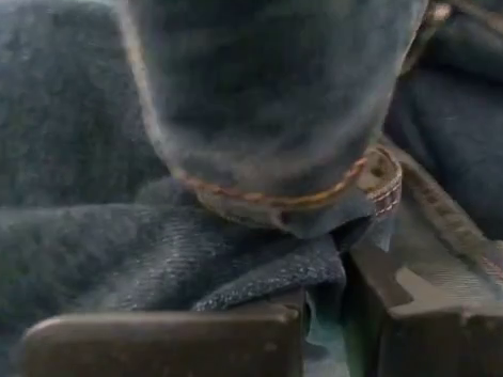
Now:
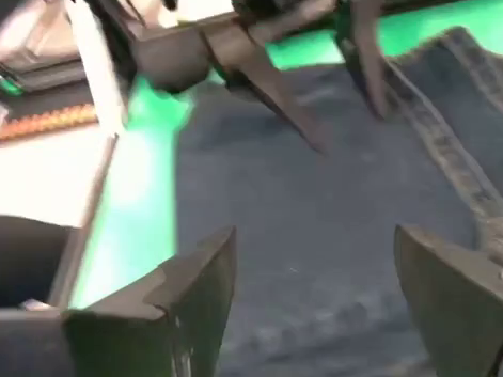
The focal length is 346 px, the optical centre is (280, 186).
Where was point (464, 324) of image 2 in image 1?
on the gripper
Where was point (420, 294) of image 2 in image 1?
on the gripper
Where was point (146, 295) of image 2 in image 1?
on the gripper
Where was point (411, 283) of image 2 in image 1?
on the gripper
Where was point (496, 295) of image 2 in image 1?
on the gripper
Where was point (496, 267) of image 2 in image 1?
on the gripper
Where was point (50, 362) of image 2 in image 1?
on the gripper
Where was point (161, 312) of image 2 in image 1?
on the gripper
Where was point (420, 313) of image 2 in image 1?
on the gripper
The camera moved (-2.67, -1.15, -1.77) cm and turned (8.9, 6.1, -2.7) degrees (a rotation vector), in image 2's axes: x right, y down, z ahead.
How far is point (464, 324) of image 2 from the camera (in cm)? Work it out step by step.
Match in image 1: it moves with the camera, so can't triangulate
Depth ≈ 7.2 cm
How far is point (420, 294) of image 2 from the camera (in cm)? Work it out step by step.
Match in image 1: it moves with the camera, so can't triangulate
Depth ≈ 8.9 cm
